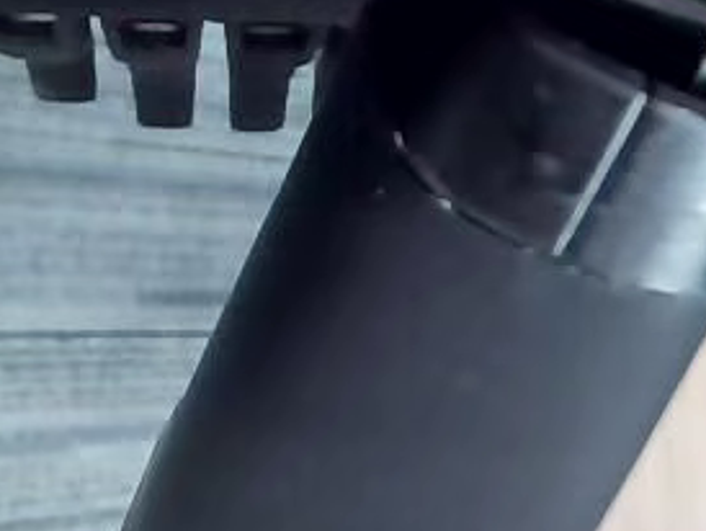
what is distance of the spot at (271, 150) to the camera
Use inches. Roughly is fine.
21 inches.
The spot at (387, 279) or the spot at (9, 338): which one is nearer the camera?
The spot at (387, 279) is closer to the camera.
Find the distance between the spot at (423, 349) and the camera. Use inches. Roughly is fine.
Maybe 2 inches.
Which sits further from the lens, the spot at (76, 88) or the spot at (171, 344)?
That's the spot at (171, 344).
